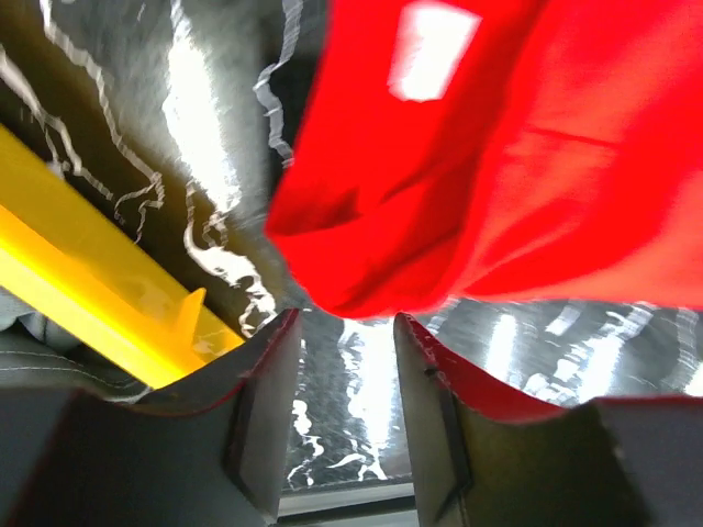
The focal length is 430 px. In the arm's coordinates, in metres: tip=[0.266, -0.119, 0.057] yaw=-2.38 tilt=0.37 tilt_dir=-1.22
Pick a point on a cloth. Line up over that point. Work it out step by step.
Cloth: pixel (545, 178)
Spot straight below the gripper: (337, 275)
Error right in the image ≈ 0.078 m
Error up in the image ≈ 0.041 m
Image right, in the arm's axes = (cos(yaw), sin(yaw)) = (cos(-2.38), sin(-2.38)) = (-0.724, -0.690)
Image up, in the arm's axes = (-sin(yaw), cos(yaw)) = (0.690, -0.724)
Move = error right * image right + error up * image up = 0.078 * (-0.724, -0.690) + 0.041 * (0.690, -0.724) = (-0.028, -0.084) m
Goal = tip + move = (0.266, -0.119) + (-0.028, -0.084) = (0.238, -0.203) m
Distance to move = sqrt((-0.028)^2 + (-0.084)^2) = 0.089 m
Lined up to begin with (within 0.02 m)? 0.089 >= 0.02, so no
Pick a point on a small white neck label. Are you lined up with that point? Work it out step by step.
Small white neck label: pixel (435, 30)
Spot straight below the gripper: (337, 275)
Error right in the image ≈ 0.030 m
Error up in the image ≈ 0.089 m
Image right, in the arm's axes = (cos(yaw), sin(yaw)) = (cos(-2.38), sin(-2.38)) = (-0.724, -0.690)
Image up, in the arm's axes = (-sin(yaw), cos(yaw)) = (0.690, -0.724)
Move = error right * image right + error up * image up = 0.030 * (-0.724, -0.690) + 0.089 * (0.690, -0.724) = (0.040, -0.085) m
Goal = tip + move = (0.266, -0.119) + (0.040, -0.085) = (0.306, -0.204) m
Distance to move = sqrt(0.040^2 + (-0.085)^2) = 0.094 m
Lined up (within 0.02 m)? 0.094 >= 0.02, so no
